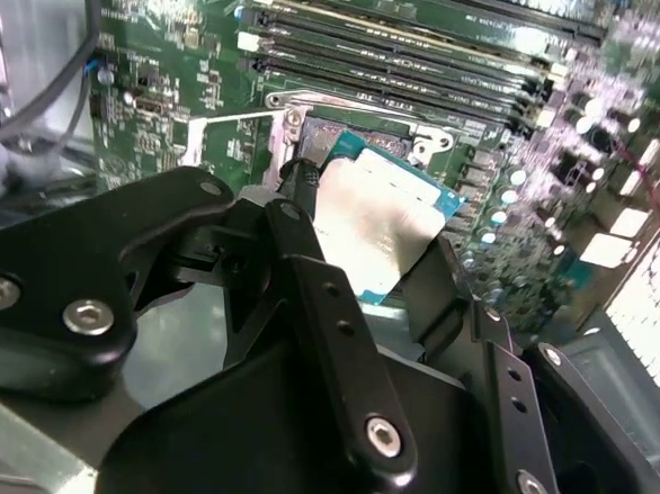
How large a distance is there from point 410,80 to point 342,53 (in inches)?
1.45

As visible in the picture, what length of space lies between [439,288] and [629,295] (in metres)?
0.167

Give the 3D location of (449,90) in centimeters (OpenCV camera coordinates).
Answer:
(6.2, -8.0, 22.8)

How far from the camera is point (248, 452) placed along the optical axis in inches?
2.39

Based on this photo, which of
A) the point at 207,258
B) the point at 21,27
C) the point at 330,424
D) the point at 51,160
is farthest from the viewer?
the point at 51,160

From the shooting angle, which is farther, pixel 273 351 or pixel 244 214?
pixel 244 214

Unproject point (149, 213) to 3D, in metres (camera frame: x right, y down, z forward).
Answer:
(-0.036, -0.007, 0.090)

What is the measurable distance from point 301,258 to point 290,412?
0.113ft

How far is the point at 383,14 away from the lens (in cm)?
21.1

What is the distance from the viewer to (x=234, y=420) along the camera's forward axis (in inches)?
2.52

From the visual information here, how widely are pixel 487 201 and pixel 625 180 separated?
0.238 ft

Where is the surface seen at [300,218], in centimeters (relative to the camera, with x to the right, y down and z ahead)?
(-0.8, -0.7, 11.5)

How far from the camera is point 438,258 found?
148mm

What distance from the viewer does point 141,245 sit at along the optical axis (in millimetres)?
84

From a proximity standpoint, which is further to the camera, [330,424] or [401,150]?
[401,150]

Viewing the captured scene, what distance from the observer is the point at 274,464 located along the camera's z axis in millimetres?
61

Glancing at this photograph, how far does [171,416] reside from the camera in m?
0.061

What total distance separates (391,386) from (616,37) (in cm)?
22.8

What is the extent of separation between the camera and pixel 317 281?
0.292 ft

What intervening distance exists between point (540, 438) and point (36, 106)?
219 mm

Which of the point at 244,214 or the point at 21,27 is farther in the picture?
the point at 21,27

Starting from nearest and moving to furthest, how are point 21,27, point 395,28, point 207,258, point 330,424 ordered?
point 330,424 → point 207,258 → point 395,28 → point 21,27

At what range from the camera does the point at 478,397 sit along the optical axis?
0.090m
